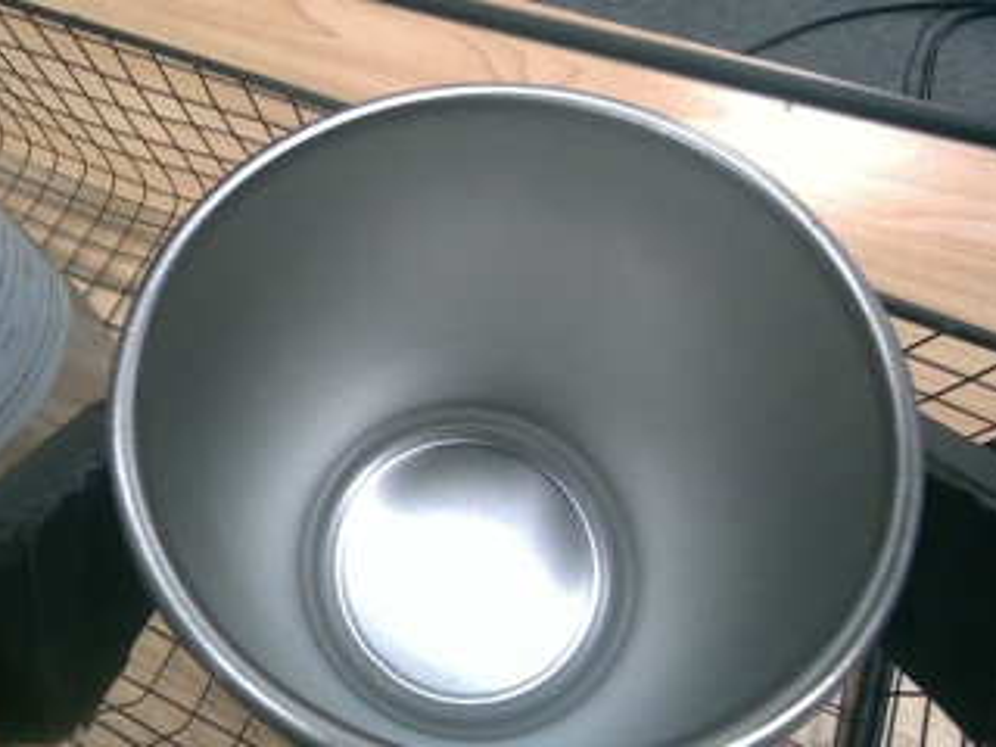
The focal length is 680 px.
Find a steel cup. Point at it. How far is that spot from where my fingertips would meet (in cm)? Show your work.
Where the fingertips would meet: at (481, 412), depth ≈ 11.2 cm
Steel cup: at (502, 312), depth ≈ 10.1 cm
Ahead = object depth − fingertip depth = 10.1 − 11.2 = -1.1 cm
Right of the fingertips ≈ 0.2 cm
Down from the fingertips ≈ -1.5 cm
Straight-line distance = √(ahead² + right² + down²) = √((-1.1)² + 0.2² + (-1.5)²) = 1.9 cm
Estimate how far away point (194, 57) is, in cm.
15.8
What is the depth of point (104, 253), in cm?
23.2
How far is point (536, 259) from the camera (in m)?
0.10
